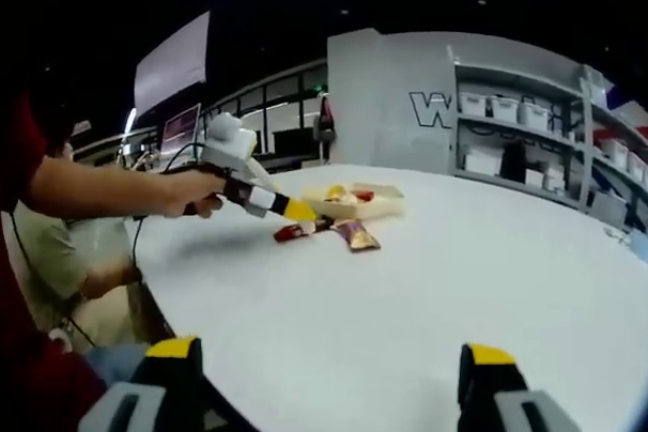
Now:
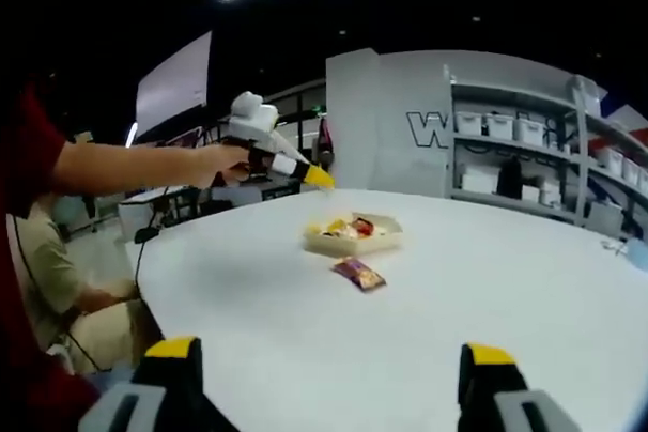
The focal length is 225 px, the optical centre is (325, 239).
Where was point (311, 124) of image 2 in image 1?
[312, 104]
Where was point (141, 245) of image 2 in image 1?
[139, 222]
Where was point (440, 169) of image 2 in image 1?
[443, 148]
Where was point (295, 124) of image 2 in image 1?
[296, 104]
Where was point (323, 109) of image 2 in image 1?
[324, 89]
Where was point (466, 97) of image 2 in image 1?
[471, 79]
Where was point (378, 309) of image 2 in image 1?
[378, 271]
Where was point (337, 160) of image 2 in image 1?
[339, 138]
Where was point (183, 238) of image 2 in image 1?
hidden
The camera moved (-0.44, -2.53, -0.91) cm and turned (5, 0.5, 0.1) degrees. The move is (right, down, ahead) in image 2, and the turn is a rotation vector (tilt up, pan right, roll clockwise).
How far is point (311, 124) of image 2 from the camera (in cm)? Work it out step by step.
In image 1: (312, 104)
Lens distortion: too large to triangulate
Depth ≈ 324.2 cm
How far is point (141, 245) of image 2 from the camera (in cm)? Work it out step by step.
In image 1: (139, 222)
Lens distortion: too large to triangulate
Depth ≈ 48.0 cm
